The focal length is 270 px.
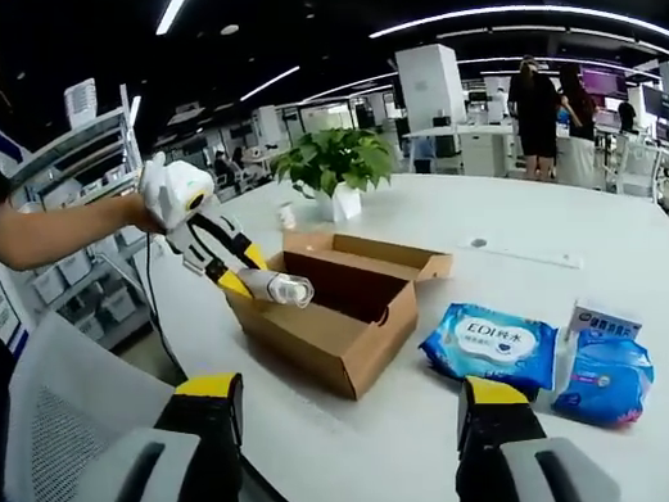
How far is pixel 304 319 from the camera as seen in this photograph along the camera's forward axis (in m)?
0.477

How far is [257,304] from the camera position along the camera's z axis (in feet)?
1.676

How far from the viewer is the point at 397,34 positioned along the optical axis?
375.6 centimetres

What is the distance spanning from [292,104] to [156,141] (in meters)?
3.309

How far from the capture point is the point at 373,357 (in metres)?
0.307

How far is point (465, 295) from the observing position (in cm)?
42.8

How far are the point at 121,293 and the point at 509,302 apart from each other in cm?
270.2

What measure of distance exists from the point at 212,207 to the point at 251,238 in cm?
64.2

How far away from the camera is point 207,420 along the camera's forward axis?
7.1 cm

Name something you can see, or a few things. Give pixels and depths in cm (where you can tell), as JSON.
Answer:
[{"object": "potted plant", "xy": [333, 158], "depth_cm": 75.9}, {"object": "round white table", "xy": [650, 256]}, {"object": "bottle", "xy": [283, 289], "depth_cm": 28.7}, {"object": "box", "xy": [347, 321], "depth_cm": 44.5}]

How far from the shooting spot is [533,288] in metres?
0.385

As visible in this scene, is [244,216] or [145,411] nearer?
[145,411]

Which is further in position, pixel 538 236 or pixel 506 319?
pixel 538 236

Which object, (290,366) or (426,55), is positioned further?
(426,55)

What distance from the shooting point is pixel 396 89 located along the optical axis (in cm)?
517.0

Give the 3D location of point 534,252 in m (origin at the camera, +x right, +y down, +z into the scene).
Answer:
(0.430, 0.003, 0.469)

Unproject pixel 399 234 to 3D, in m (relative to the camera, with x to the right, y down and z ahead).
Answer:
(0.171, -0.044, 0.696)

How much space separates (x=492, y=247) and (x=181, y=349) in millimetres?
702
